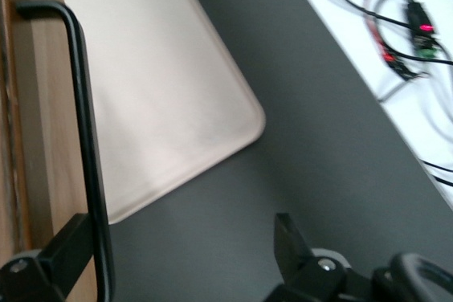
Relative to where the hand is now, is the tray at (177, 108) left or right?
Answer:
Left
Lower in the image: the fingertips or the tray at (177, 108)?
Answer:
The fingertips
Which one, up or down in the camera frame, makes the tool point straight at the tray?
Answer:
Up
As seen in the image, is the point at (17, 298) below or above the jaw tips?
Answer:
Below
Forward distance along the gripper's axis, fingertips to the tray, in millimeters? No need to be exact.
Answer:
279 mm
